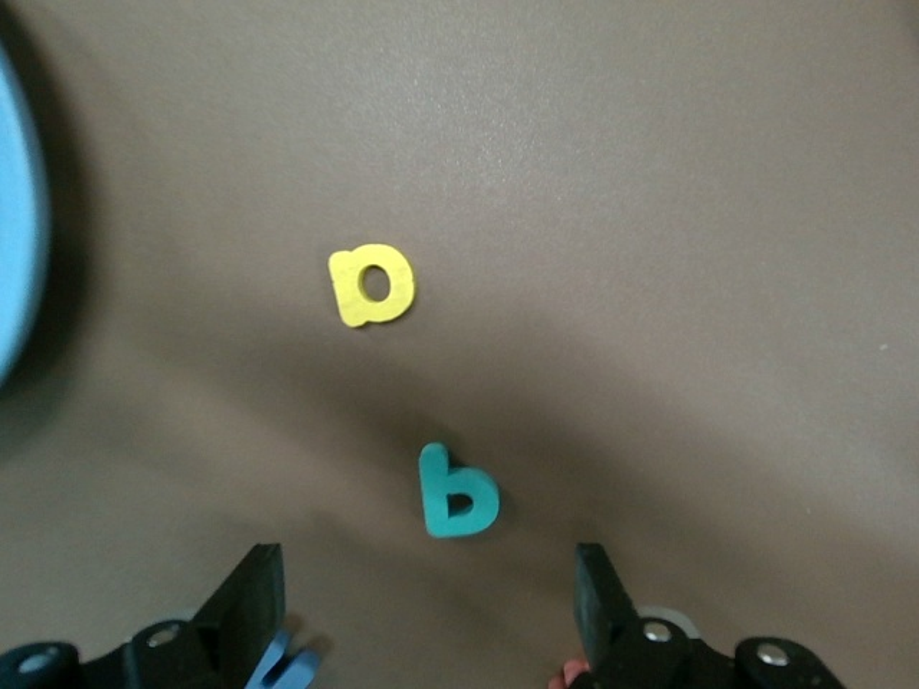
Question: What 3D move, in the hand's own frame, puts the fingertips on the blue plate near 23,187?
A. right: 109 millimeters, down: 108 millimeters, back: 5 millimeters B. left: 109 millimeters, down: 108 millimeters, back: 5 millimeters C. right: 109 millimeters, up: 108 millimeters, back: 5 millimeters D. left: 109 millimeters, up: 108 millimeters, back: 5 millimeters
Answer: D

